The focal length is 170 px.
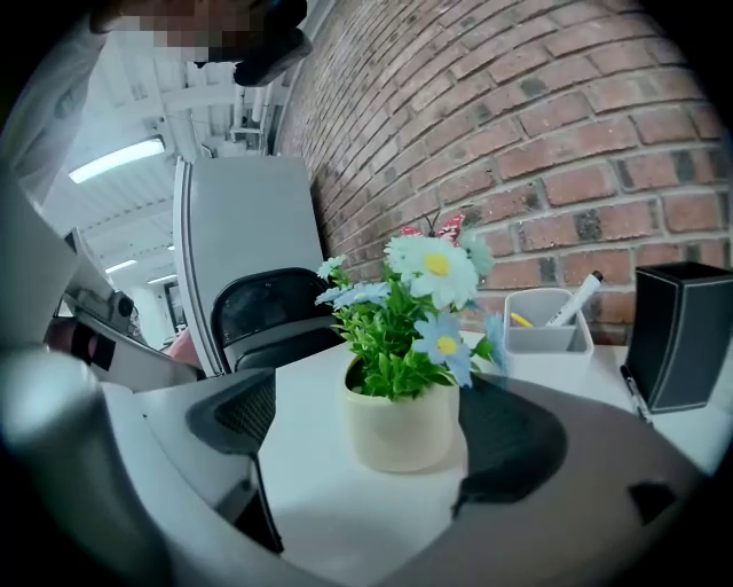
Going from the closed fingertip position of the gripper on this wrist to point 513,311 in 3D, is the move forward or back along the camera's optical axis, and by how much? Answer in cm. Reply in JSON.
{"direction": "forward", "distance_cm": 10.0}

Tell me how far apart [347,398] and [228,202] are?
29.70 inches

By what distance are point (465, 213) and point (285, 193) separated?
0.676 m

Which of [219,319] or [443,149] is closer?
[443,149]

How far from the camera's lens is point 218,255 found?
48.4 cm

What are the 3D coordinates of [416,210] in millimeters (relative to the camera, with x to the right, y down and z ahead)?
(115, -187, 377)

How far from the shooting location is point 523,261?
0.223 meters

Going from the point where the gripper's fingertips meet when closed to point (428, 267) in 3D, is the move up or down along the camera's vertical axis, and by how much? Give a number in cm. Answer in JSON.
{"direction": "up", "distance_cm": 6.1}

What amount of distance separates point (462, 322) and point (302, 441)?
0.352 meters

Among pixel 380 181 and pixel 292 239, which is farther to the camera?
pixel 292 239

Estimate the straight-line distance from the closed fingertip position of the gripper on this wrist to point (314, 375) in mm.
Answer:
239

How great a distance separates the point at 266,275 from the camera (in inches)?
21.79

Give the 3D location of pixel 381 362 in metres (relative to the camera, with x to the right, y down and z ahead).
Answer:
(0.009, 0.045, 0.101)

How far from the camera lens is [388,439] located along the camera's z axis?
0.102 metres

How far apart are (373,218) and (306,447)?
539 millimetres

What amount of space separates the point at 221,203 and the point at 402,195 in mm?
637

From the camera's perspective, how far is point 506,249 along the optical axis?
0.243 metres

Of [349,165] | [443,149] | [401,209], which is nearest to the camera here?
[443,149]

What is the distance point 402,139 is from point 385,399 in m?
0.507

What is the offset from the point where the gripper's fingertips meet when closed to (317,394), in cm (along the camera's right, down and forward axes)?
(-6.9, 10.9, 13.2)

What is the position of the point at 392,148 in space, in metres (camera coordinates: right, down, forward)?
(0.065, -0.368, 0.374)

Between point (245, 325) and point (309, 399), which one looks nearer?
point (309, 399)

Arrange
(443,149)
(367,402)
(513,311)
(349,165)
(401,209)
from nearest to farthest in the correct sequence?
(367,402) → (513,311) → (443,149) → (401,209) → (349,165)

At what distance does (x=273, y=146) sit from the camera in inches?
61.49

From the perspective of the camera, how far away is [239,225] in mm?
529

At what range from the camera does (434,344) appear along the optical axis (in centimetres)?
6.1

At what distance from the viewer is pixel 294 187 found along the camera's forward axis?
64.9 centimetres
